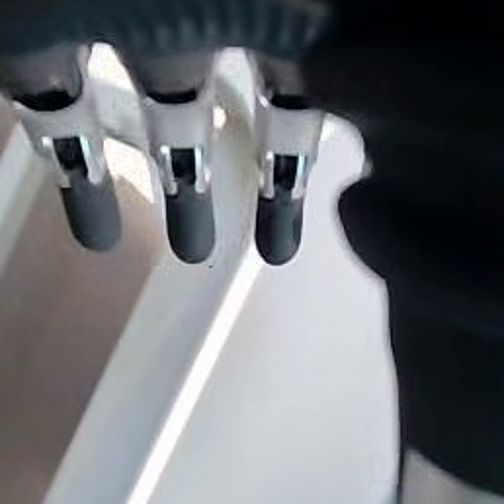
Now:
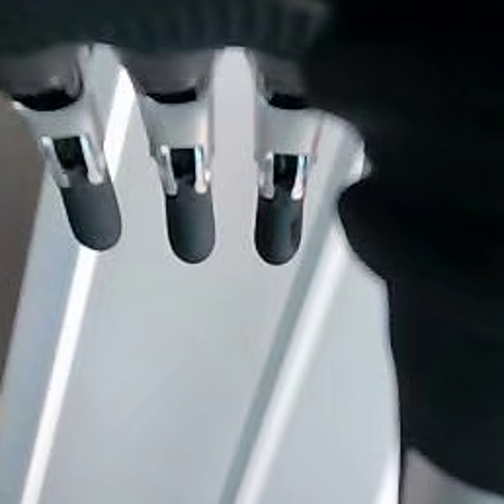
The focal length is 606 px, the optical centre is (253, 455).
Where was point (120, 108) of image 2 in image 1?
[240, 288]
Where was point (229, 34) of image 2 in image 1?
on the gripper
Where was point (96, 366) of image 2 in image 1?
out of view
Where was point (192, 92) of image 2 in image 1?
on the gripper
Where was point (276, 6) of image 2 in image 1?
on the gripper
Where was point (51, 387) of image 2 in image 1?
out of view
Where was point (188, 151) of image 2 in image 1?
on the gripper
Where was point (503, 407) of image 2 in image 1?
on the gripper
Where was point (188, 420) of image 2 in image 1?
out of view
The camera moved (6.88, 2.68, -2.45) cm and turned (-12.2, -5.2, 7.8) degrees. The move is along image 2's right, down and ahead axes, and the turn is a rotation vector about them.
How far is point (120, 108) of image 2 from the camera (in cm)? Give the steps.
In image 1: (240, 288)
Lens distortion: small
With the camera's turn undone = (240, 288) rotated by (12.2, 5.2, -7.8) degrees = (262, 138)
Parallax in x = 262 - 120 = 142 px
Pixels from centre = 262 - 253 = 9 px
Depth = (focal length · move right - pixels from centre · move ahead) / parallax = (606 · 6.88 - 9 · (-2.45)) / 142 = (4169.28 - (-22.05)) / 142 = 4191.33 / 142 = 29.5 cm
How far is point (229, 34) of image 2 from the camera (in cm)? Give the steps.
In image 1: it moves with the camera, so can't triangulate
Depth ≈ 6.5 cm
